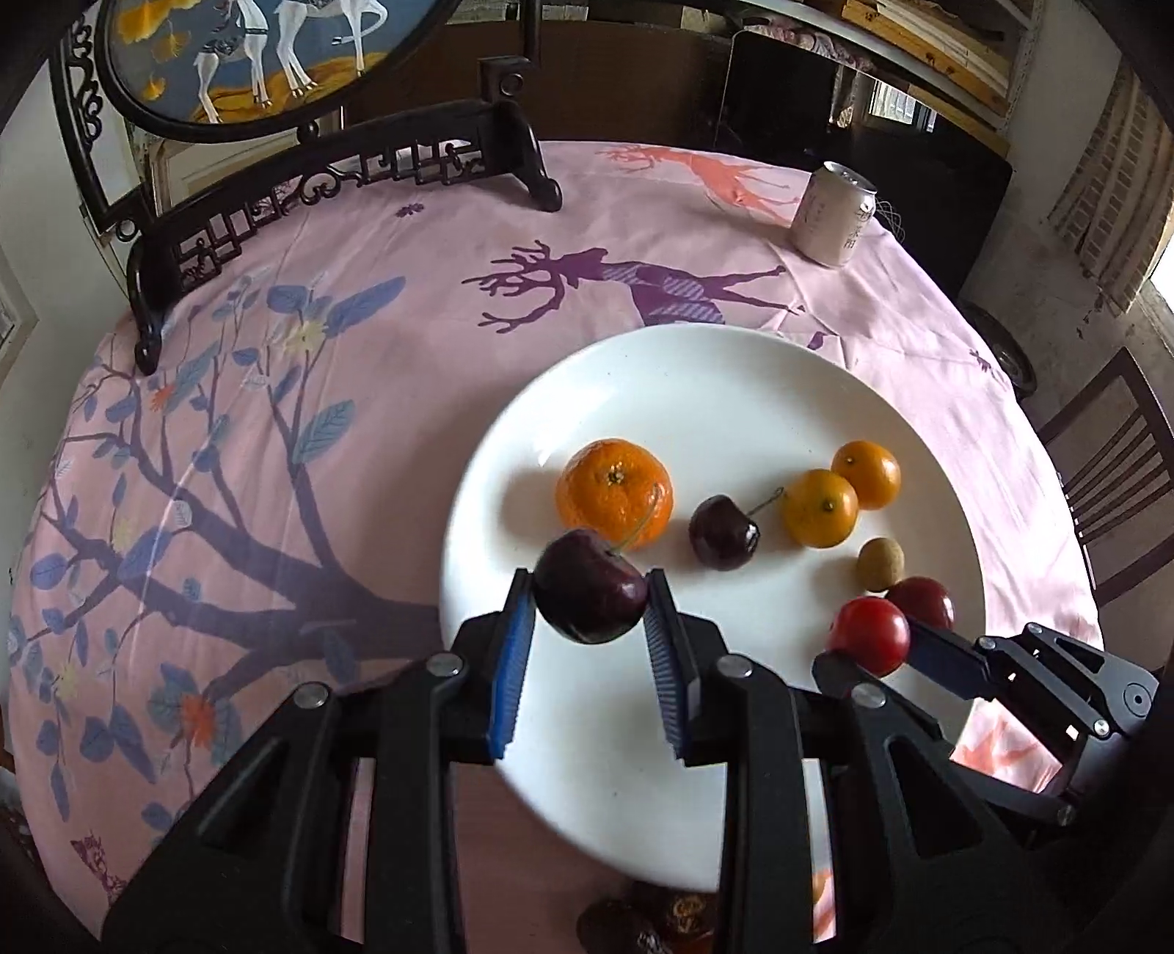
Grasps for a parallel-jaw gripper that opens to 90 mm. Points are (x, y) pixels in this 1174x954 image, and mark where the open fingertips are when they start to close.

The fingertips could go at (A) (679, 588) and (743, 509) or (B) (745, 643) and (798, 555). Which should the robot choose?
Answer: A

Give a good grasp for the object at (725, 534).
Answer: [[672, 499], [764, 580]]

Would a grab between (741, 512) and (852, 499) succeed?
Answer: Yes

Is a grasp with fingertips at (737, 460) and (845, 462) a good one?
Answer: No

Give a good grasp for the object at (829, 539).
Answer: [[767, 475], [843, 569]]

